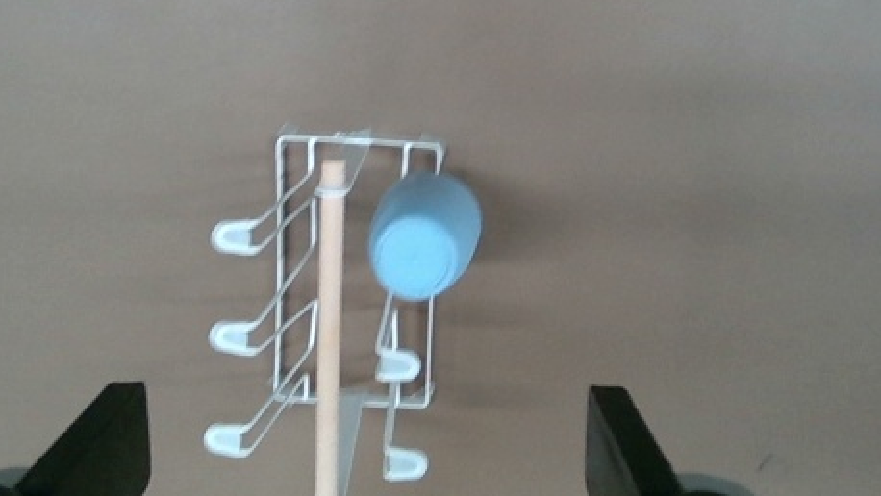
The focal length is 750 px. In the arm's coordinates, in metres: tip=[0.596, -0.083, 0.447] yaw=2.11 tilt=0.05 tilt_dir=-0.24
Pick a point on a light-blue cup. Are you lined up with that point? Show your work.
Light-blue cup: at (427, 218)
Spot straight below the gripper: (421, 157)
Error right in the picture ≈ 0.008 m
Error up in the picture ≈ -0.018 m
Picture right, in the arm's axes = (cos(yaw), sin(yaw)) = (cos(2.11), sin(2.11)) = (-0.513, 0.858)
Picture up, in the arm's axes = (-sin(yaw), cos(yaw)) = (-0.858, -0.513)
Move = error right × picture right + error up × picture up = 0.008 × (-0.513, 0.858) + (-0.018) × (-0.858, -0.513) = (0.011, 0.016) m
New position = tip + move = (0.596, -0.083) + (0.011, 0.016) = (0.607, -0.067) m
Distance to move = √(0.011² + 0.016²) = 0.019 m
Lined up (within 0.02 m)? 0.019 < 0.02, so yes
